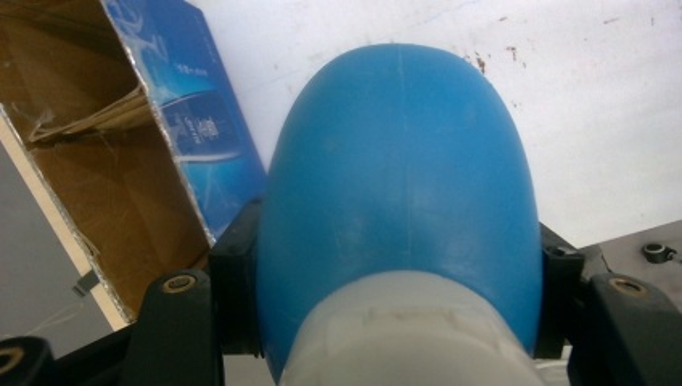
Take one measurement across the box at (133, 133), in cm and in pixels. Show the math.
Real span ≈ 18.2 cm
Edges: (34, 174), (232, 93)
Span in pixels = sqrt((232 - 34)^2 + (174 - 93)^2) = 214 px
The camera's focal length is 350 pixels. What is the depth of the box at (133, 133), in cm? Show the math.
Depth = focal length * real span / span in pixels = 350 * 18.2 / 214 = 29.8 cm
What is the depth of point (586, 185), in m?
0.396
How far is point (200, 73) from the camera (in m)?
0.310
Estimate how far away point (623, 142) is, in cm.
38.3
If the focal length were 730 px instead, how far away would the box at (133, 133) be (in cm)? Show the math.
Depth = focal length * real span / span in pixels = 730 * 18.2 / 214 = 62.1 cm
